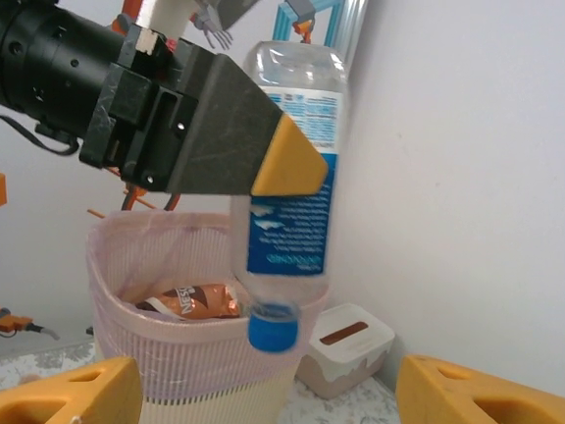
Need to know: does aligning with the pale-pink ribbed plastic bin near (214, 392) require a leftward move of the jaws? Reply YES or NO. YES
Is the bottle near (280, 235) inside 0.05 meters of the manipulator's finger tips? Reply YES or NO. NO
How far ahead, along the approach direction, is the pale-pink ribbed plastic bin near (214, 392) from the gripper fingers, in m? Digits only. 0.200
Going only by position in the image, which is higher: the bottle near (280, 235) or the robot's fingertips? the bottle near (280, 235)
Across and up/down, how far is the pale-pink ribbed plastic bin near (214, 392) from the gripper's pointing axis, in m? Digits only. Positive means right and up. [-0.052, -0.231]
